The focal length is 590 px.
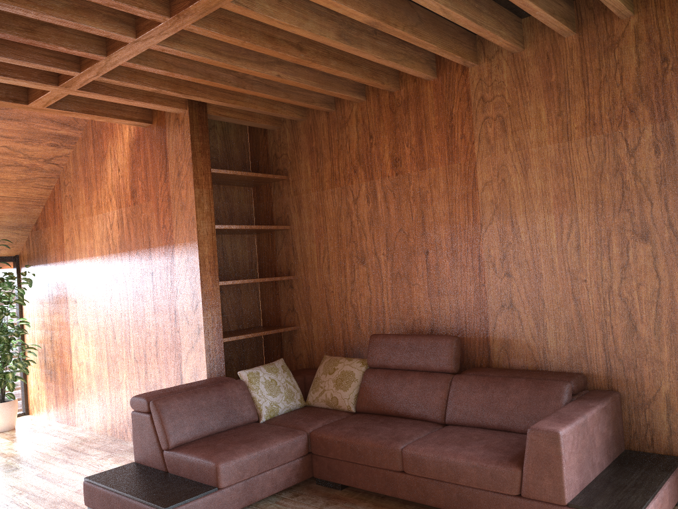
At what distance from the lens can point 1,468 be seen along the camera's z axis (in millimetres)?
4003

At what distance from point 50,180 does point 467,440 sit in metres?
4.20

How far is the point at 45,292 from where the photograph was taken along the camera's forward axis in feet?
17.6

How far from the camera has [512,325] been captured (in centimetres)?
329

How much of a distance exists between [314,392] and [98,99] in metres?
2.22

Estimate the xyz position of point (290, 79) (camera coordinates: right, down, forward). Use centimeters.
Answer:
(-33, -103, 341)

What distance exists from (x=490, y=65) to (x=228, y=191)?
2.19 meters

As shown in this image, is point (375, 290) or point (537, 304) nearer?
point (537, 304)

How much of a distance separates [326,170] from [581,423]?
2.44 m

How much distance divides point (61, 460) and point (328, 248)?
2.37 metres

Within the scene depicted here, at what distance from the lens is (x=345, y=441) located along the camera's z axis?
10.1 feet

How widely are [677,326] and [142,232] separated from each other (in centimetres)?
342

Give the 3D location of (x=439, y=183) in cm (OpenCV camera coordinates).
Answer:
(55, -45, 358)

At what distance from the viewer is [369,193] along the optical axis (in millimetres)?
3933

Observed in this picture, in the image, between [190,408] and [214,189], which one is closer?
[190,408]

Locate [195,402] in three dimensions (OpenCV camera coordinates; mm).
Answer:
(-858, 811, 3293)

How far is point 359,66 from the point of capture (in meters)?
3.44

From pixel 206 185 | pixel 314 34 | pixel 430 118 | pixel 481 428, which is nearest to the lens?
pixel 314 34

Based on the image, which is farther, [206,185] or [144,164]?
[144,164]

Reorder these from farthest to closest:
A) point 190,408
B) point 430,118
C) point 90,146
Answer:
point 90,146 → point 430,118 → point 190,408

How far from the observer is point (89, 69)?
2996mm

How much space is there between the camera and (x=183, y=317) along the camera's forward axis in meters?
3.93

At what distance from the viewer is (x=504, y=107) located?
3.28m
